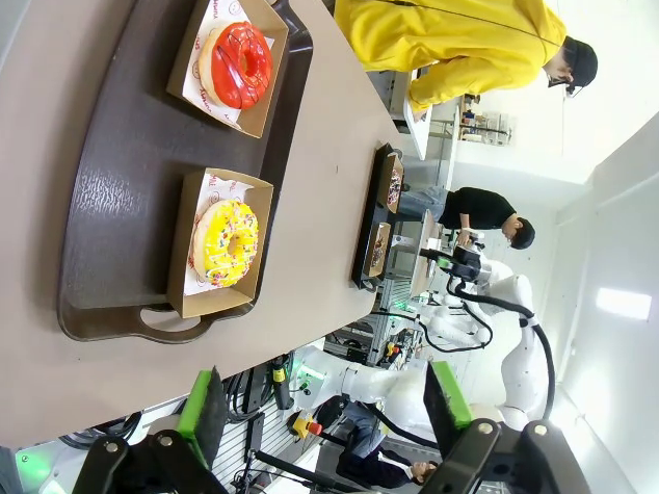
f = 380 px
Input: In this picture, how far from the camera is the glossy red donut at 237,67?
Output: I'd say 0.324 m.
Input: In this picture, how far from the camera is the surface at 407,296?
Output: I'd say 3.020 m.
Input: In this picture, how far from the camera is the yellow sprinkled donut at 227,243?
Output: I'd say 0.384 m.
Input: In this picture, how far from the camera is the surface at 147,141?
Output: I'd say 0.294 m.
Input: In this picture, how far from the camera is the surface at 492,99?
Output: I'd say 4.515 m.
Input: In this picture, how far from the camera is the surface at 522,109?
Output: I'd say 4.314 m.
